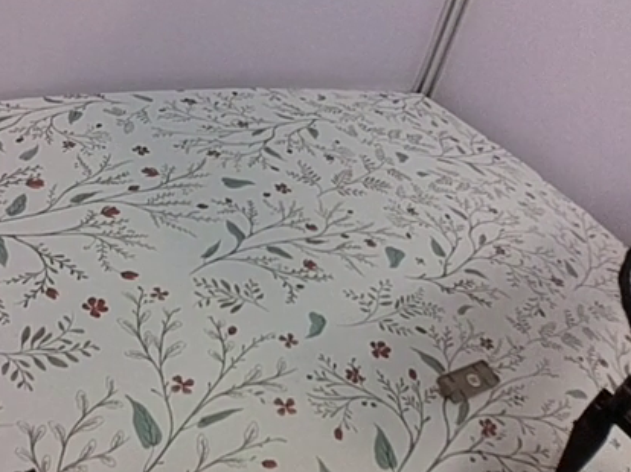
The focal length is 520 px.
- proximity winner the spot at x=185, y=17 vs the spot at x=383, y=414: the spot at x=383, y=414
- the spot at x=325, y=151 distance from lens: 59.4 cm
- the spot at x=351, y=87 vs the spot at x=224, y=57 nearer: the spot at x=224, y=57
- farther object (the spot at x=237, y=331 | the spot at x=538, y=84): the spot at x=538, y=84
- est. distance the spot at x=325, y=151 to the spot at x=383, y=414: 35.0 cm
